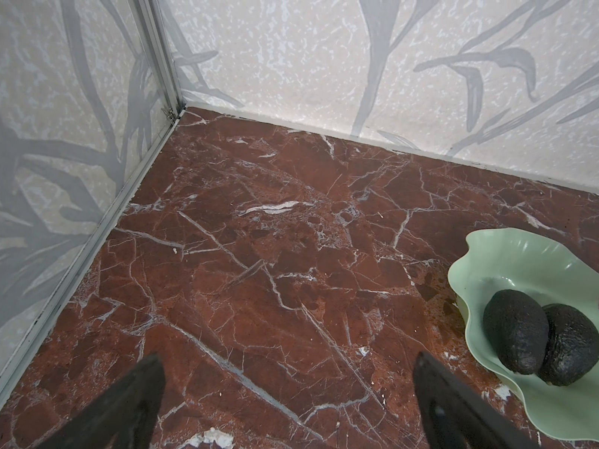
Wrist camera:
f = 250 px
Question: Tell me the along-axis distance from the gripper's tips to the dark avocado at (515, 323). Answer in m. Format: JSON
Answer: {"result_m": 0.151}

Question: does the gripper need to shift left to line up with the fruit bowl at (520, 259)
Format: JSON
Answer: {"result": false}

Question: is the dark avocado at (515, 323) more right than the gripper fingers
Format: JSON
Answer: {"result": true}

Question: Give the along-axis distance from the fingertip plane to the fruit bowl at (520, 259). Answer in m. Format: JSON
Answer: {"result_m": 0.232}

